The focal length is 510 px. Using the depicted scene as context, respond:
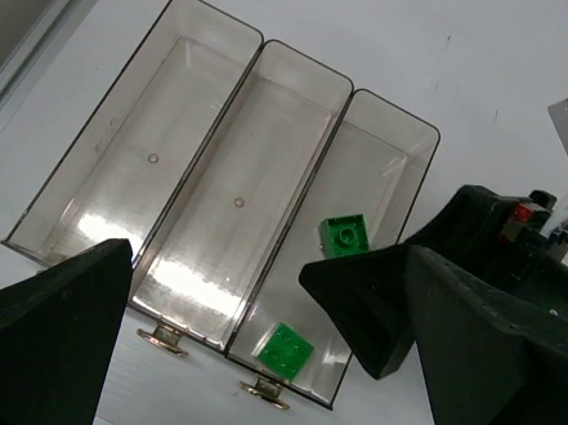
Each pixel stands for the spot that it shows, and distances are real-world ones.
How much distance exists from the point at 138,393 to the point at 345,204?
0.718 feet

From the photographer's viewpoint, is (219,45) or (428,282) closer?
(428,282)

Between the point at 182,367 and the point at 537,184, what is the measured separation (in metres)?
0.35

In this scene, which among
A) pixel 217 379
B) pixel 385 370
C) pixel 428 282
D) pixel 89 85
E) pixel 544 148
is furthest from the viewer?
pixel 544 148

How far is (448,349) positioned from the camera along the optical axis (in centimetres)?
11.0

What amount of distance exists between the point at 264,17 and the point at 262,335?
0.28 m

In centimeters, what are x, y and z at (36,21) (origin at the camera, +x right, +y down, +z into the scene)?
(-21.8, -16.9, 43.9)

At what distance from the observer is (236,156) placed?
1.386ft

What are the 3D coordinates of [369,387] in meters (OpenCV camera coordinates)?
(0.067, 0.137, 0.400)

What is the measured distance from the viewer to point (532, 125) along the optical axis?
481mm

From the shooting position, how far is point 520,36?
0.50m

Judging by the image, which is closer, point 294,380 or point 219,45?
point 294,380

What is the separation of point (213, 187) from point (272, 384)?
160 mm

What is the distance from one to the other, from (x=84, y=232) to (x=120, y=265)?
0.880ft

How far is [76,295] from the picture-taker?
113 millimetres

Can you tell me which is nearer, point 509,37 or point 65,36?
point 65,36

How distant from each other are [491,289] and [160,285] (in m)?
0.32

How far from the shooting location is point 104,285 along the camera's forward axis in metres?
0.13

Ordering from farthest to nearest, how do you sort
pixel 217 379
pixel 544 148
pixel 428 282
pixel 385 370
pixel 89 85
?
pixel 544 148 → pixel 89 85 → pixel 217 379 → pixel 385 370 → pixel 428 282

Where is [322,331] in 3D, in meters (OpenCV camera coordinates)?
(0.031, 0.094, 0.403)

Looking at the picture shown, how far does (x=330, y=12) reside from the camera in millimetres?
472

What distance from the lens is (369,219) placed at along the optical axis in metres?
0.43

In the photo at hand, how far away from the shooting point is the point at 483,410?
9.1 cm
